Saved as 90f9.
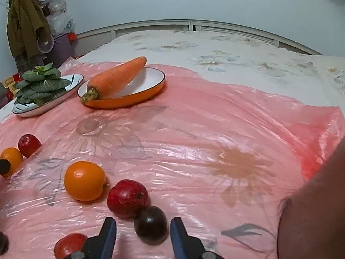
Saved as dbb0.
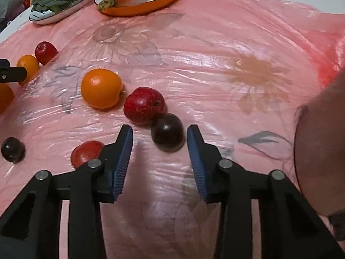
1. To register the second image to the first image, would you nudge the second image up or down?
Down
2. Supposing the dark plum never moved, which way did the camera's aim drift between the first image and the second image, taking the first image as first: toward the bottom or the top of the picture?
The bottom
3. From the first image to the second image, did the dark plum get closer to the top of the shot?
Yes
